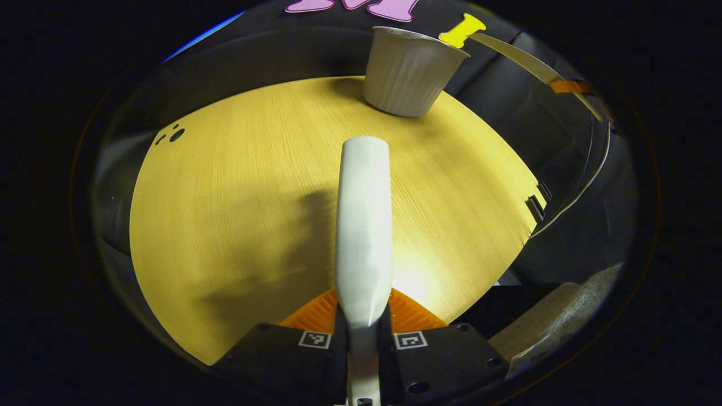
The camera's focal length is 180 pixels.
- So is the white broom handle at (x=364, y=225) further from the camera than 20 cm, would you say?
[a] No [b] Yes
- a
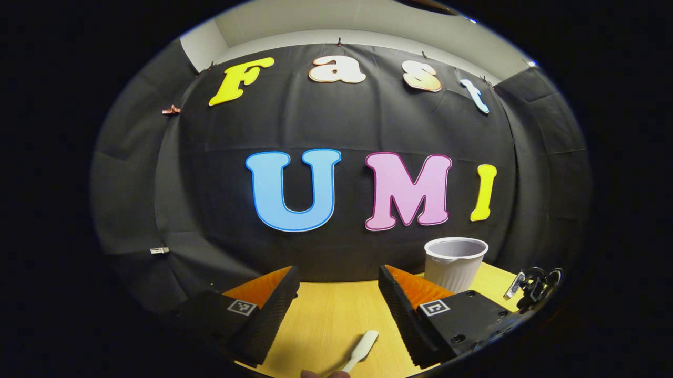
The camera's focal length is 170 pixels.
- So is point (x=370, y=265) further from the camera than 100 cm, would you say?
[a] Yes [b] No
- b
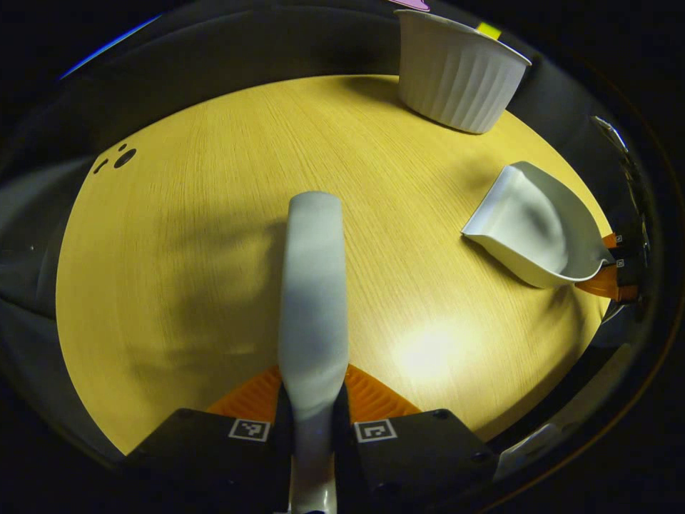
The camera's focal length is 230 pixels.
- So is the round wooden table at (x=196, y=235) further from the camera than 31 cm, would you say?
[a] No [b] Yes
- a
